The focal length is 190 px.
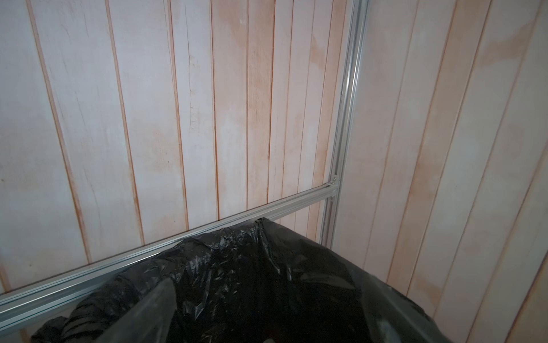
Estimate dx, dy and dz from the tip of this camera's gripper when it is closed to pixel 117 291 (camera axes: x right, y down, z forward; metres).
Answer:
(-0.180, 0.077, 0.136)

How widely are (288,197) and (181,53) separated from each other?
0.381 metres

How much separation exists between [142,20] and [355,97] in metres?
0.553

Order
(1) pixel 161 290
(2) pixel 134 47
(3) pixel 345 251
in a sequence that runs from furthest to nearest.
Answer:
(3) pixel 345 251 → (2) pixel 134 47 → (1) pixel 161 290

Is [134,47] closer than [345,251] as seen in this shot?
Yes

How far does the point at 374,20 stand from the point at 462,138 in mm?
370

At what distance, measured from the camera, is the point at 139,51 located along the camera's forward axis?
272 mm

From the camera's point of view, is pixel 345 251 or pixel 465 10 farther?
pixel 345 251

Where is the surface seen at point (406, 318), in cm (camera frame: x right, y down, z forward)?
(4.7, 4.5, 6.6)

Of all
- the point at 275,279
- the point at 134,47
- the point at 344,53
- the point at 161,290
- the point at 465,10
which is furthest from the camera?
the point at 344,53

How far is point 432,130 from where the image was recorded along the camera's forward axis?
1.575 feet

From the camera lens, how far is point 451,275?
0.493 metres

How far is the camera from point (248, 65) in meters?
0.386

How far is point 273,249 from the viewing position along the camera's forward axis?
1.148 feet

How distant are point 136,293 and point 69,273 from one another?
0.363 feet

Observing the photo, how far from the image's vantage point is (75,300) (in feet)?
0.792

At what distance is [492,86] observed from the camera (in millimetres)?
403

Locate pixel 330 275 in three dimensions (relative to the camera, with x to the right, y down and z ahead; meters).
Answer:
(0.090, 0.133, 0.279)

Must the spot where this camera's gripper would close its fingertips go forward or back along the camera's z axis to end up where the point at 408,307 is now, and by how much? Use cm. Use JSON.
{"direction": "back", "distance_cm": 2.2}

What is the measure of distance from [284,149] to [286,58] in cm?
19.8

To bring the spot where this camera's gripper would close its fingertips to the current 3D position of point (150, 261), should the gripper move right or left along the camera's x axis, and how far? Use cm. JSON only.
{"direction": "left", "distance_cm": 16.4}

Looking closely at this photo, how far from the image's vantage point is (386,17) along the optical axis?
0.513 meters

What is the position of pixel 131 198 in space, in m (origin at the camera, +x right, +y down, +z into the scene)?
(-0.215, 0.031, 0.302)

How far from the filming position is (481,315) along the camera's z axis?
1.514 ft

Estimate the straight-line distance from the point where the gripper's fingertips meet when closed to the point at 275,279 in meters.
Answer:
0.286

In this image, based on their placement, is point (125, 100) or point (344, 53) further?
point (344, 53)

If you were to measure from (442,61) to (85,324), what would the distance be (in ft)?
2.476
